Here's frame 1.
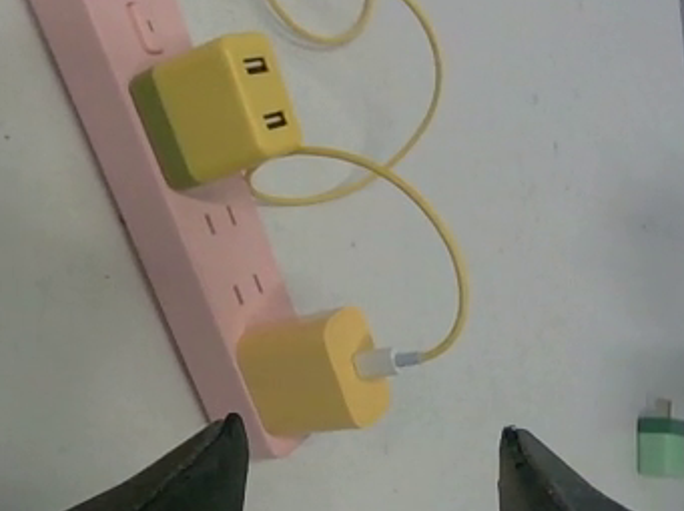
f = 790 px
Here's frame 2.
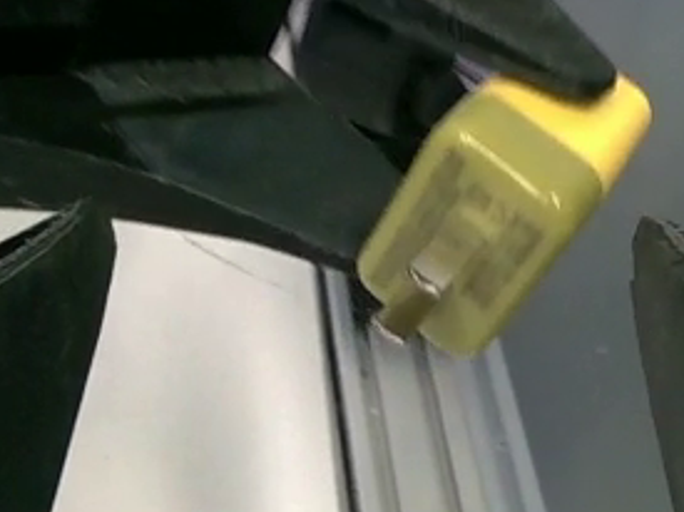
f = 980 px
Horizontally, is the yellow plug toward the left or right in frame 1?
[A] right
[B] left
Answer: B
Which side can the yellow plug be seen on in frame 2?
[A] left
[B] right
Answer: B
